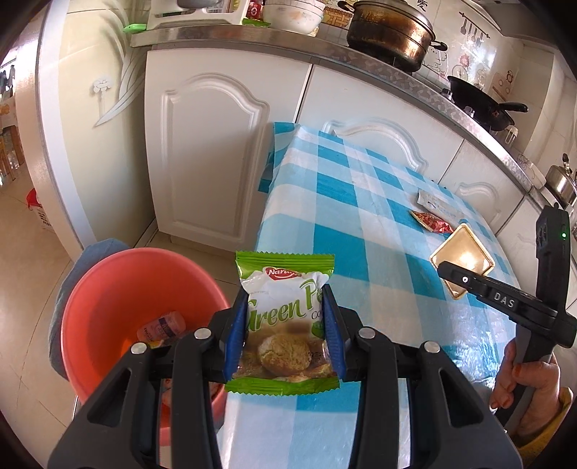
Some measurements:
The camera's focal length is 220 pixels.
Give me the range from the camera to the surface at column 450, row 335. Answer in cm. 16 cm or so.
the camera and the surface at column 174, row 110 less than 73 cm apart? Yes
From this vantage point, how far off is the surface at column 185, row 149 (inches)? Its depth is about 20 in.
